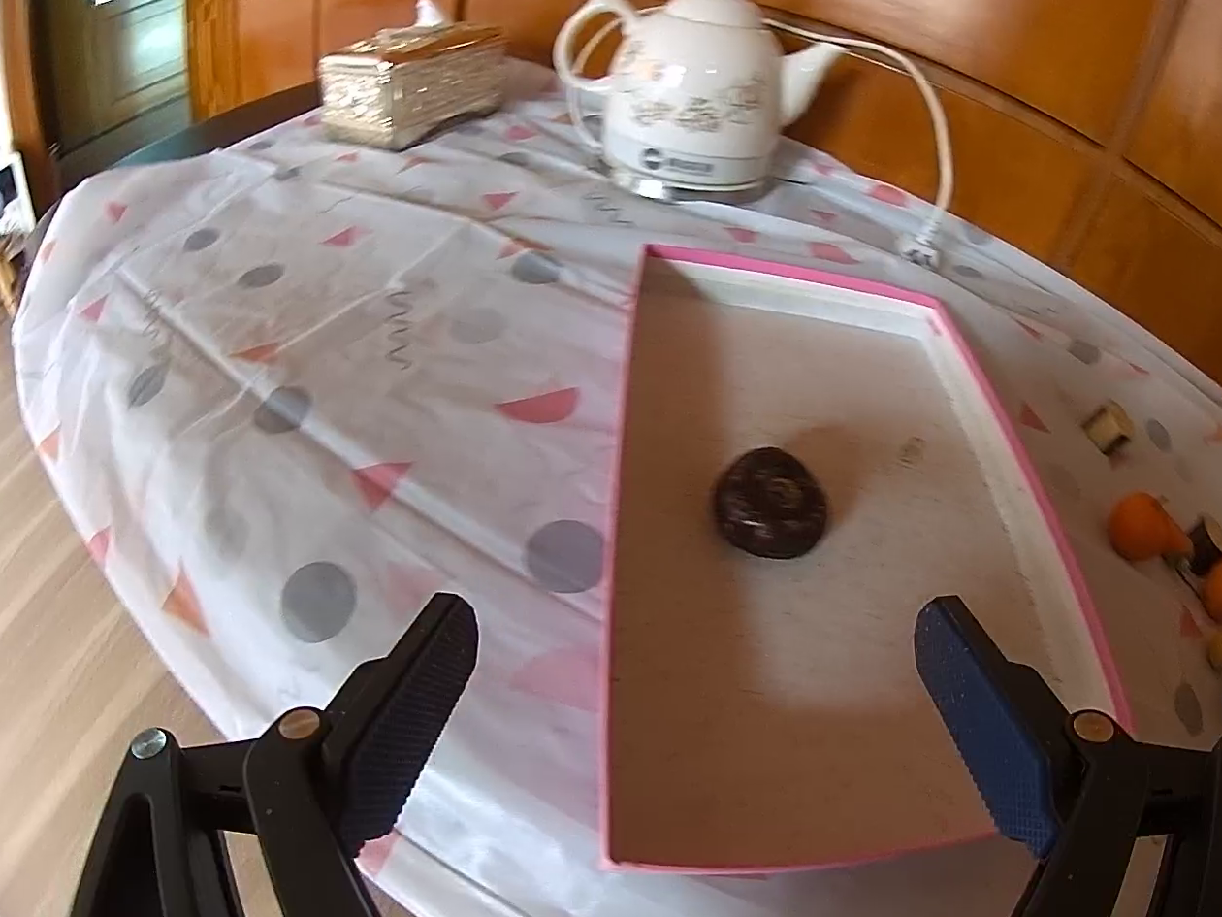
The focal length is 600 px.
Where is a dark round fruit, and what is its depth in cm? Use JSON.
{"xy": [772, 507], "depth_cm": 21.2}
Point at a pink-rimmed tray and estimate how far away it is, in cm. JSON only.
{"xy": [772, 721], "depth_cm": 17.6}
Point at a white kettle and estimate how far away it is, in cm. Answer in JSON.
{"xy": [701, 90], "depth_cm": 39.2}
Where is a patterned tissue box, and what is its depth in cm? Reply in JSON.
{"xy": [405, 81], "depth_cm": 42.2}
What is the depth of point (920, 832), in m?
0.153
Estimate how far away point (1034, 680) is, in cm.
7.7
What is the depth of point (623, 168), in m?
0.452
